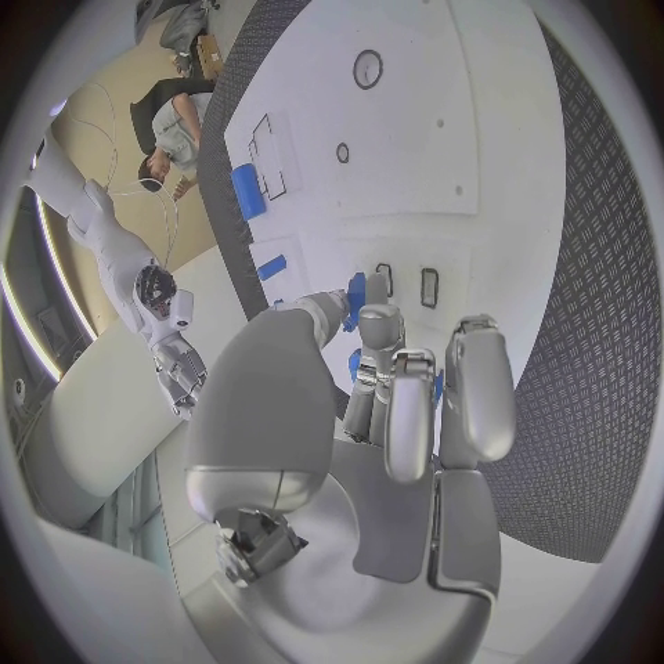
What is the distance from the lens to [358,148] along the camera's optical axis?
9.9 centimetres

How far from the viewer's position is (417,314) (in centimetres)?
13.4

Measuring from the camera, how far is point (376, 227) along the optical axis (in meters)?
0.126

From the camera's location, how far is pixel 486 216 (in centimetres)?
7.2

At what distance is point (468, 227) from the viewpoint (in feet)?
0.269

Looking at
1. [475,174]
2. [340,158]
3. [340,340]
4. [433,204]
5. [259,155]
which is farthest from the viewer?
[340,340]

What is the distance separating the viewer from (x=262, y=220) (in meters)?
0.245

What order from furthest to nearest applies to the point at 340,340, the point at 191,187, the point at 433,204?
1. the point at 191,187
2. the point at 340,340
3. the point at 433,204

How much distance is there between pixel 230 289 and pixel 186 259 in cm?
41.6

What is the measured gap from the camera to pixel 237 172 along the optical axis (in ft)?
0.591

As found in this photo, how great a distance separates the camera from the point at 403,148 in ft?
0.269

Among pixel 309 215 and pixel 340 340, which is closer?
pixel 309 215

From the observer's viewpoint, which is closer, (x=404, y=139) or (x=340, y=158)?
(x=404, y=139)

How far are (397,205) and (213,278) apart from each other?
1535 millimetres

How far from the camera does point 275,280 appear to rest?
274 mm

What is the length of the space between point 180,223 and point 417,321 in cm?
147.8

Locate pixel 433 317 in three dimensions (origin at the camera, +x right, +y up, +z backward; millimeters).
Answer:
(73, 11, -125)

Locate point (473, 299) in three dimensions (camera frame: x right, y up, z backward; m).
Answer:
(0.089, 0.019, -0.099)

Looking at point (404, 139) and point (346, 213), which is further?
point (346, 213)

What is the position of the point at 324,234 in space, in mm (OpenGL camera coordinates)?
(-9, 79, -170)

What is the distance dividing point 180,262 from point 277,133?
4.594 feet

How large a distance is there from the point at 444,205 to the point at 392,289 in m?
0.066

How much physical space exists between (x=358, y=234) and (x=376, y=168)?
4.7 cm
